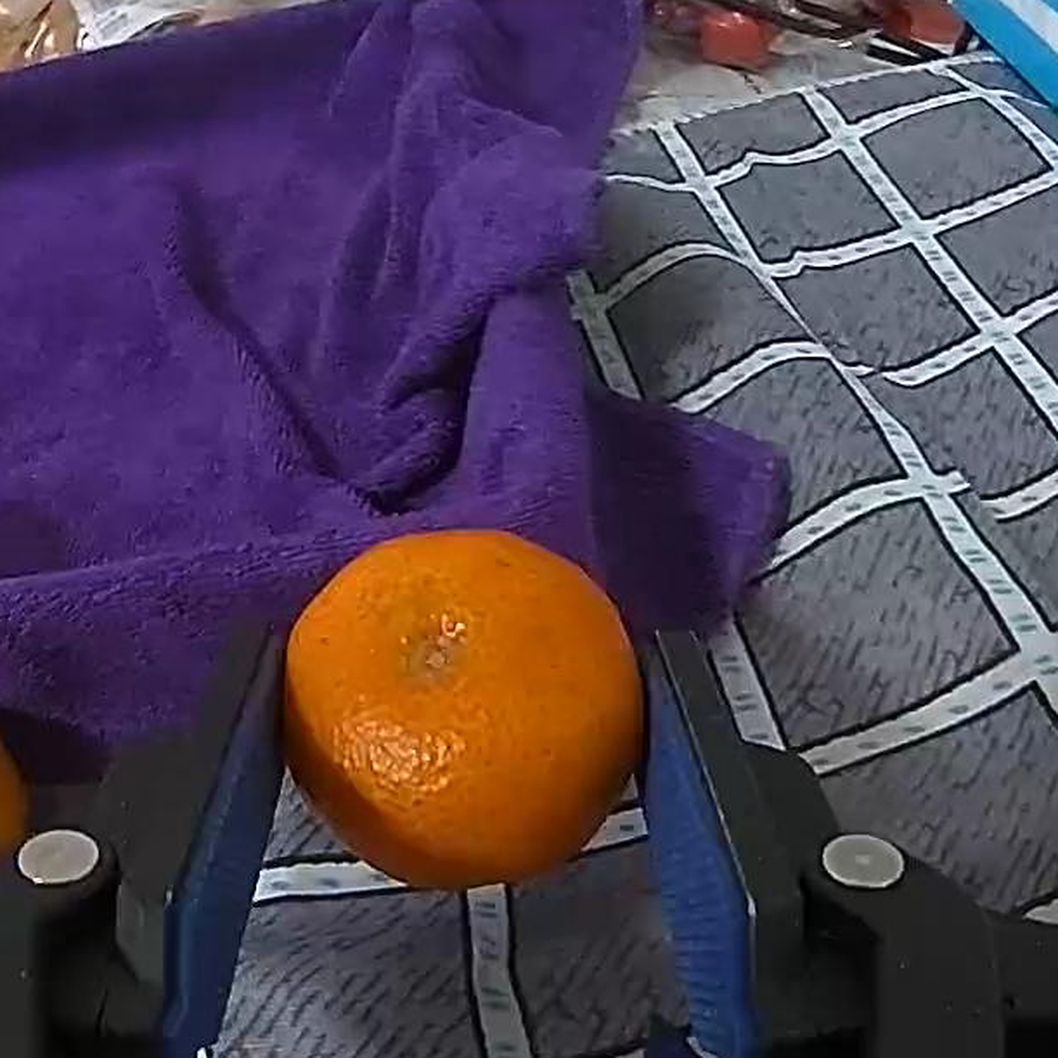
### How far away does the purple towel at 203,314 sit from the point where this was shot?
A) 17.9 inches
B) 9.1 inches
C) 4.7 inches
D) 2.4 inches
B)

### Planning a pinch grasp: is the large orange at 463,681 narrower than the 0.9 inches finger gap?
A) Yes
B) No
B)

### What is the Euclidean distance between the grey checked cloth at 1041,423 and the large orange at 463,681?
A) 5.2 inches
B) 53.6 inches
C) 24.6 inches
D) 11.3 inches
A)

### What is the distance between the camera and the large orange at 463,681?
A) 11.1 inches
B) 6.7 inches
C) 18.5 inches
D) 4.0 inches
D)

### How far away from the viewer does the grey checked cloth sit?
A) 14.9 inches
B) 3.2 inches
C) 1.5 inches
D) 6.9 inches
D)

